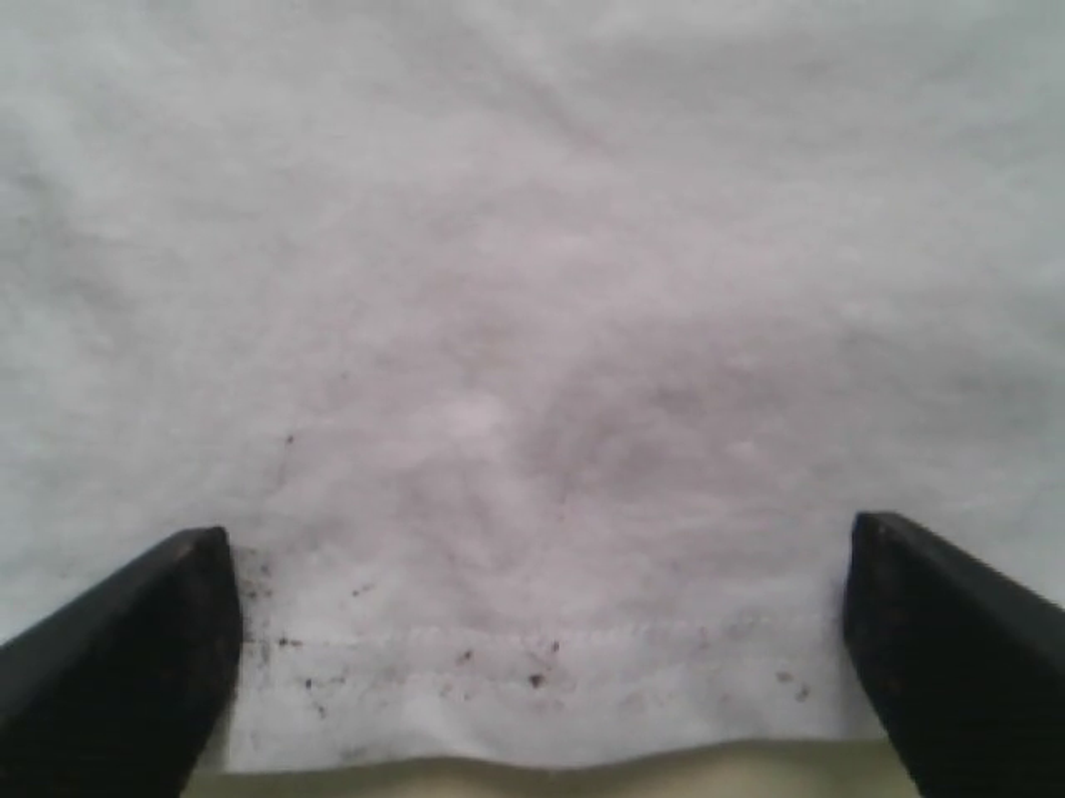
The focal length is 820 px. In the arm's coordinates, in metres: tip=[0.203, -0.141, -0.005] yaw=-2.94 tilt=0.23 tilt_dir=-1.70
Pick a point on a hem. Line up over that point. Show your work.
Hem: pixel (533, 724)
Where the gripper would land: (538, 570)
Error right in the picture ≈ -0.001 m
Error up in the picture ≈ -0.021 m
Picture right, in the arm's axes = (cos(yaw), sin(yaw)) = (cos(-2.94), sin(-2.94)) = (-0.980, -0.200)
Picture up, in the arm's axes = (-sin(yaw), cos(yaw)) = (0.200, -0.980)
Move = error right × picture right + error up × picture up = -0.001 × (-0.980, -0.200) + (-0.021) × (0.200, -0.980) = (-0.003, 0.021) m
New position = tip + move = (0.203, -0.141) + (-0.003, 0.021) = (0.200, -0.120) m
Length of the move = √((-0.003)² + 0.021²) = 0.021 m
Already lined up (within 0.02 m)? 0.021 ≥ 0.02, so no
